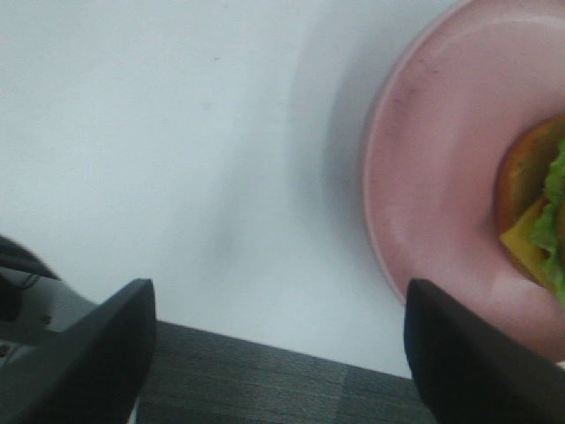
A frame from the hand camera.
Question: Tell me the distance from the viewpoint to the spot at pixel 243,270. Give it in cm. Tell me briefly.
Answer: Around 23.1 centimetres.

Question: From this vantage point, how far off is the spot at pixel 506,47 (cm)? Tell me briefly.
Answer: 24.7 centimetres, roughly.

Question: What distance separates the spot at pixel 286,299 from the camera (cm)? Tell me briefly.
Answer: Close to 23.8 centimetres.

